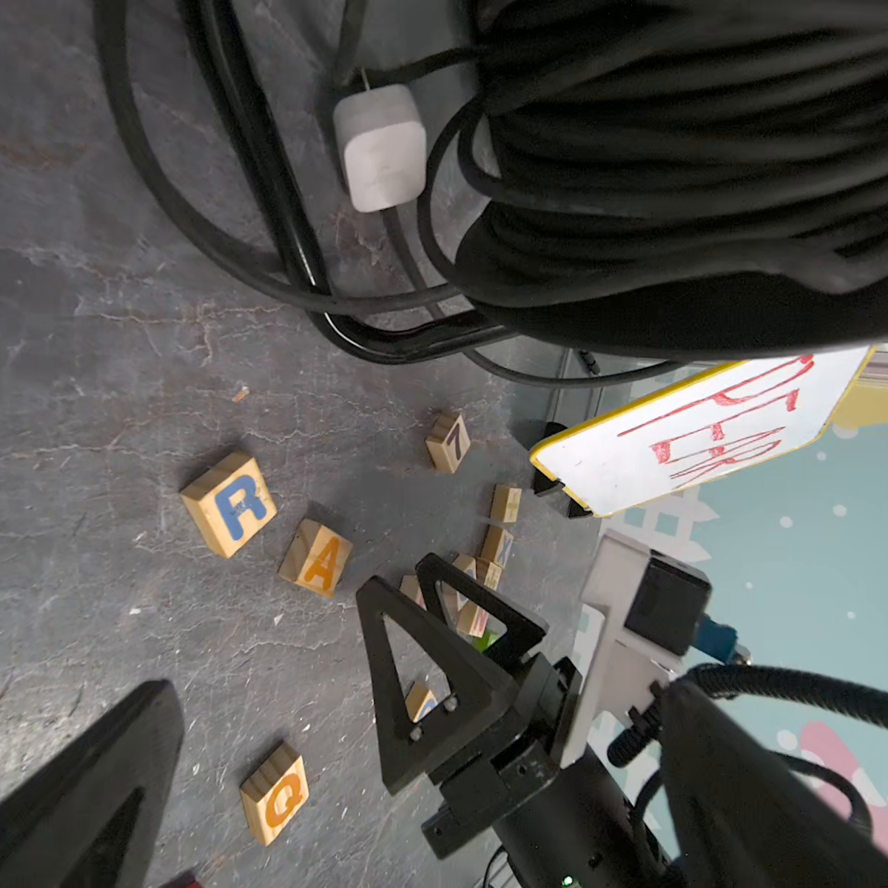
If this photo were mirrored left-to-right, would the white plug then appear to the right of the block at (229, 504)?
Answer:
no
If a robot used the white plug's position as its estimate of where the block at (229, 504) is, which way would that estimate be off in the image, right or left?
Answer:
right
